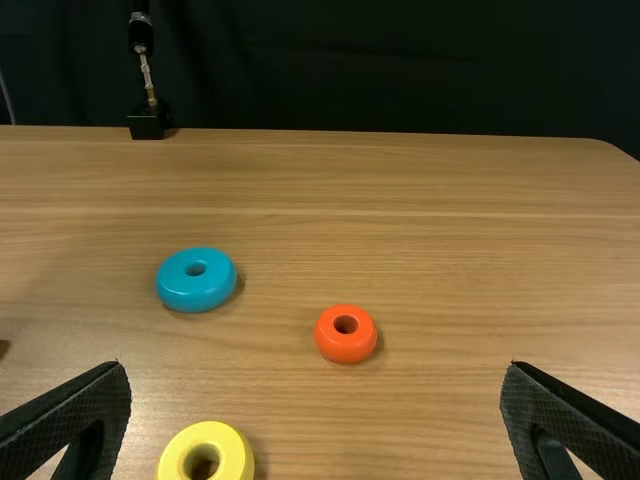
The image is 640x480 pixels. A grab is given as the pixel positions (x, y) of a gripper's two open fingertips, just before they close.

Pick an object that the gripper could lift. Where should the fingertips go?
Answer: [[144, 297], [248, 274]]

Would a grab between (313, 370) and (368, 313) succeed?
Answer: Yes

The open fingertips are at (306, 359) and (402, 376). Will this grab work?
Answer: No

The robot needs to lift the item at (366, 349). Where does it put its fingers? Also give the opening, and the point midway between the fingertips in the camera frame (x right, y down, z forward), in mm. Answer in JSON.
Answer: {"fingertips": [[300, 335], [389, 347]], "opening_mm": 64, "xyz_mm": [22, 71, 275]}

